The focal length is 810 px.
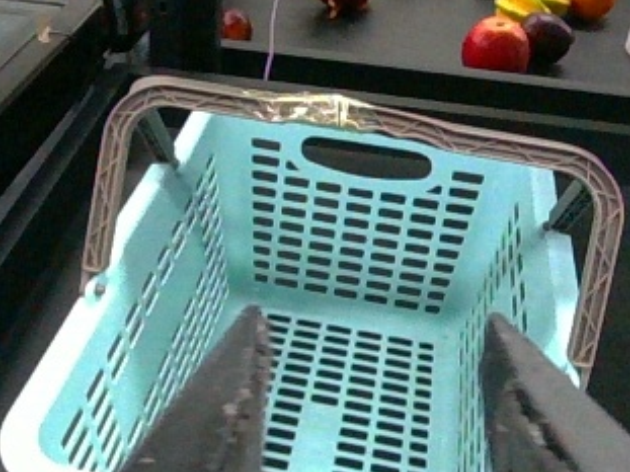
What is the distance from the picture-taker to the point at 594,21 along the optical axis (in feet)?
4.586

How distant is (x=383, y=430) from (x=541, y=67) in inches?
30.32

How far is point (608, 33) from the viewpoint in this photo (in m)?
1.367

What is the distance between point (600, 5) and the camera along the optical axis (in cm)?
137.8

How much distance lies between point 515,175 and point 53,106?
0.474 m

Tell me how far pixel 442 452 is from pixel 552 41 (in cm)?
79.1

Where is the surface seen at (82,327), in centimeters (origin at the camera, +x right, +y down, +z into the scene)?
(-13.0, 5.0, 45.1)

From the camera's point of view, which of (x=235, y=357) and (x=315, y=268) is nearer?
(x=235, y=357)

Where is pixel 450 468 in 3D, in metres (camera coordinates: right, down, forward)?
(0.101, 0.174, 0.620)

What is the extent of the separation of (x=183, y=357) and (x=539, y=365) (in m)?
0.558

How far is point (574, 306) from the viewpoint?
0.486 m

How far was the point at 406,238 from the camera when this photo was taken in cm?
70.6

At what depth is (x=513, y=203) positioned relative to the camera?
25.51 inches

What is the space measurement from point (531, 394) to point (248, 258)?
65.7 cm

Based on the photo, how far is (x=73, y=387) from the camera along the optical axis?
1.420ft

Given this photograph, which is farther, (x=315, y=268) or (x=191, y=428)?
(x=315, y=268)

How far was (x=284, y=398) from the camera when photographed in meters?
0.673

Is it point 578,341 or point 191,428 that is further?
point 578,341

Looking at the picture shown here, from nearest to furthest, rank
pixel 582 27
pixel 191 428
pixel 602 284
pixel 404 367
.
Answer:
pixel 191 428
pixel 602 284
pixel 404 367
pixel 582 27

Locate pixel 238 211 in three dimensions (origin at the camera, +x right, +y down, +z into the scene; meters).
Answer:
(-0.068, -0.022, 0.708)

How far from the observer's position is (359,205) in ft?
2.275

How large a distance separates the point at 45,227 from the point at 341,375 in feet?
1.021

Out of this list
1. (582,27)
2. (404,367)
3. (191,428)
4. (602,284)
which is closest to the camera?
(191,428)
